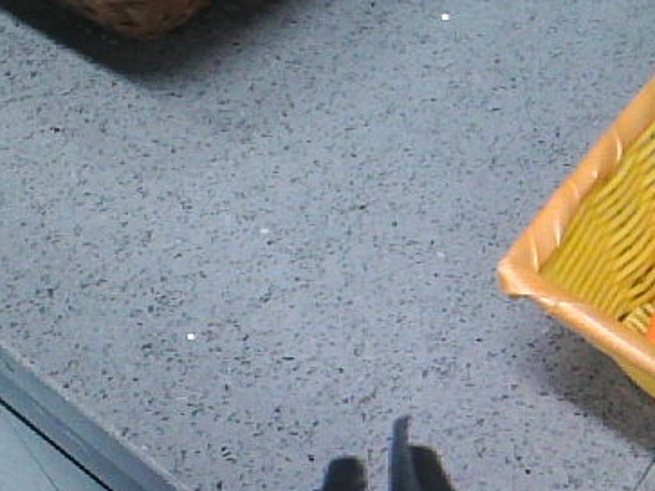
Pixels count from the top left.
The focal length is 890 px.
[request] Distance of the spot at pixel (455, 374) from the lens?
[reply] From the viewpoint of this photo, the spot at pixel (455, 374) is 35.1 cm away.
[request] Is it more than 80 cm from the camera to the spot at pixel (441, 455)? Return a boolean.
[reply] false
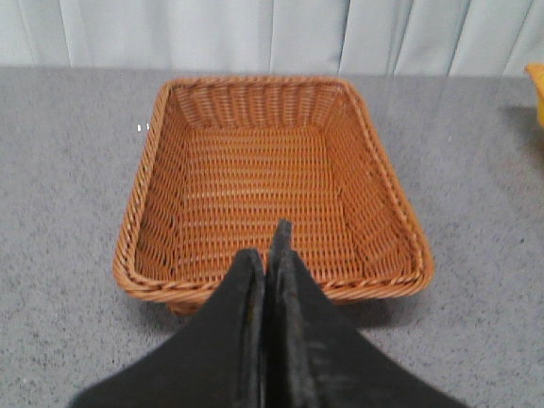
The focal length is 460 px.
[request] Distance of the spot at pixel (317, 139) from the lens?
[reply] From the viewpoint of this photo, the spot at pixel (317, 139) is 58.1 cm away.
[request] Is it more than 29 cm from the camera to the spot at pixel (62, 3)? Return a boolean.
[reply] true
